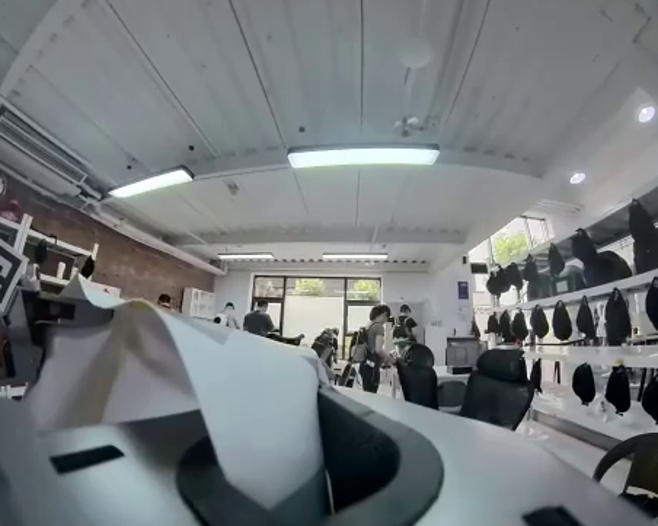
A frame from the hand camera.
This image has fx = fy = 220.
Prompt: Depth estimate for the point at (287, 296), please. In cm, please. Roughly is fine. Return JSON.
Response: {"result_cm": 504}

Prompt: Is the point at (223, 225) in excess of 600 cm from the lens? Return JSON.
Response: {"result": false}

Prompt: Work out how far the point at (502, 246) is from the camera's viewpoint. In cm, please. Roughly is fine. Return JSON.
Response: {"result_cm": 541}

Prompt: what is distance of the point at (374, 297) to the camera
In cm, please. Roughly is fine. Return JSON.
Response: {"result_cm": 489}

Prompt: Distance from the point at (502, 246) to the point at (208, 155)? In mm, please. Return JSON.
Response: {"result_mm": 7098}

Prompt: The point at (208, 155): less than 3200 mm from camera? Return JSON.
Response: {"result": true}

